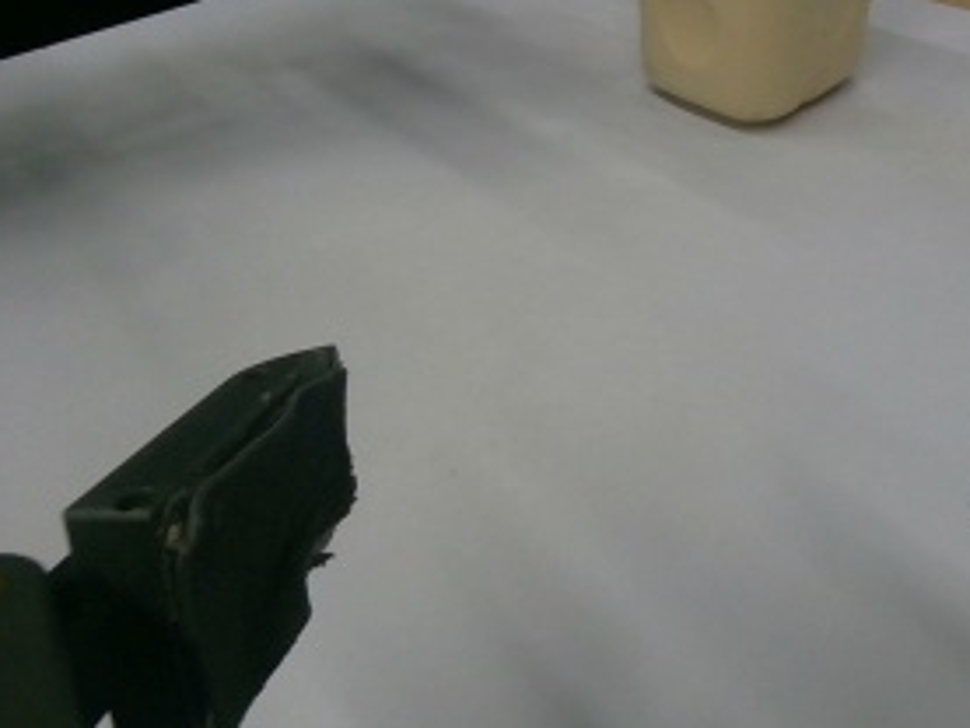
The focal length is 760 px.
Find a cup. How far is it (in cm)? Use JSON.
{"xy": [747, 15], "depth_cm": 29.2}
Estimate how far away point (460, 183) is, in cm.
32.0
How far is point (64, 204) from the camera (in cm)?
33.6
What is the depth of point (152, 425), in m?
0.235
